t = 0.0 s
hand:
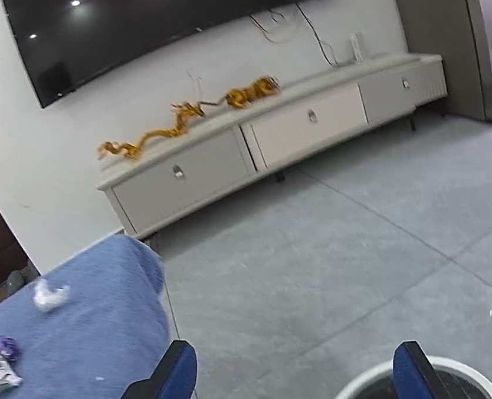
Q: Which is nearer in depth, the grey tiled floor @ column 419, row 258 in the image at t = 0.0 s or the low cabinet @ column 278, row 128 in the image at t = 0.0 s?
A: That's the grey tiled floor.
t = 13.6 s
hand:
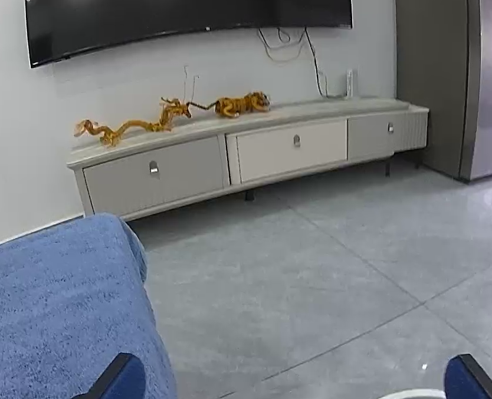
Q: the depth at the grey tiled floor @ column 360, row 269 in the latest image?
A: 114 cm from the camera.
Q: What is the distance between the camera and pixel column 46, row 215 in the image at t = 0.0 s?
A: Approximately 164 cm.
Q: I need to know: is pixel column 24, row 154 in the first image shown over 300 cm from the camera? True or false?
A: False
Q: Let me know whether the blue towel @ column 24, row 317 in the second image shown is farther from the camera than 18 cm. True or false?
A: True
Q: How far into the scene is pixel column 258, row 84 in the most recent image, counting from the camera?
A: Approximately 176 cm.
